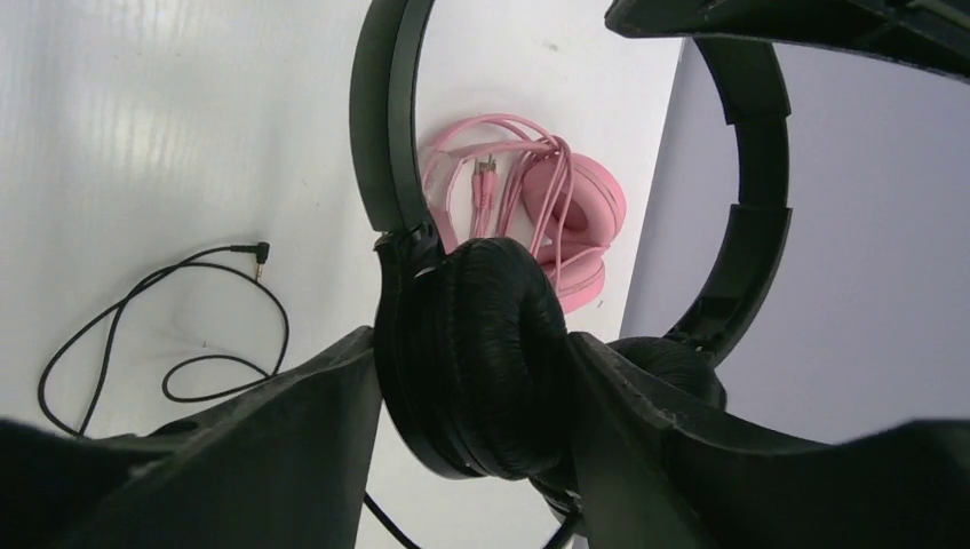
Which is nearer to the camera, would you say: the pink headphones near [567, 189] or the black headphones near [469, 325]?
the black headphones
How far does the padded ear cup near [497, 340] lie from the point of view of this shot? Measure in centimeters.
11.2 centimeters
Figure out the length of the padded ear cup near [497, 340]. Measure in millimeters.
56 millimeters
